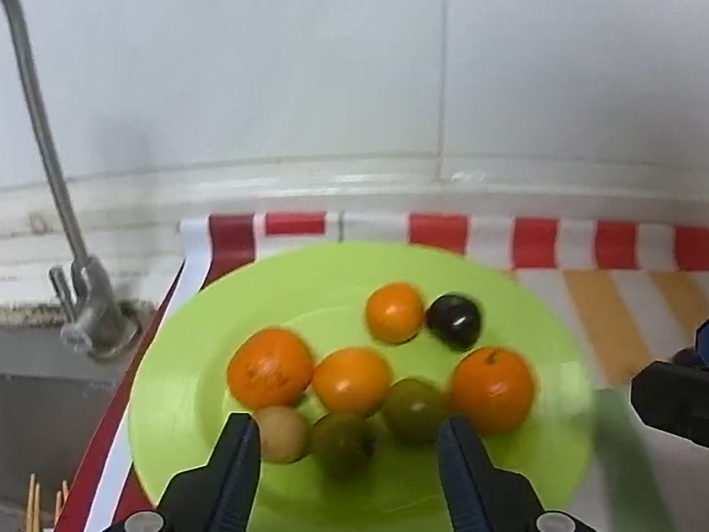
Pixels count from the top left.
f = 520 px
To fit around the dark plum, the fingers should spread 0.031 m.
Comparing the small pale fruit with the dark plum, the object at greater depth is the dark plum.
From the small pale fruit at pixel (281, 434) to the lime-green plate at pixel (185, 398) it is 0.061 m.
